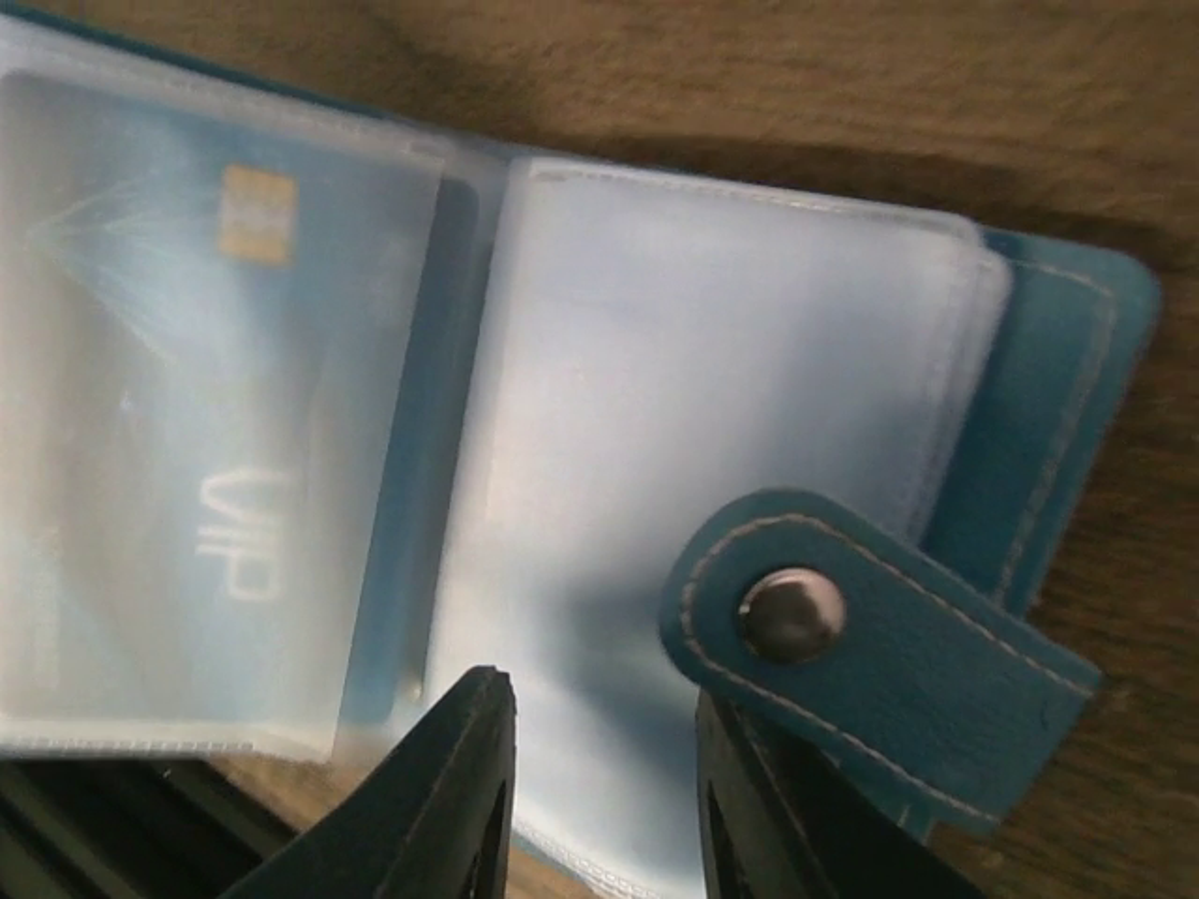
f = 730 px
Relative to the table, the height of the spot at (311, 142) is 2.7 centimeters.
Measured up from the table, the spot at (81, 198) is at 4.5 centimeters.
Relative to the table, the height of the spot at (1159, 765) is 0.0 centimeters.
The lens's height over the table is 9.5 centimeters.
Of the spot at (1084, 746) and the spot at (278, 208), the spot at (278, 208) is higher.
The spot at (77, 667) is 4.4 centimeters above the table.
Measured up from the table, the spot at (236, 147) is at 3.4 centimeters.
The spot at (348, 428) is 1.9 centimeters above the table.
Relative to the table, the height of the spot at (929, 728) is 2.3 centimeters.
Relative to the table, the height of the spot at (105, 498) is 4.2 centimeters.
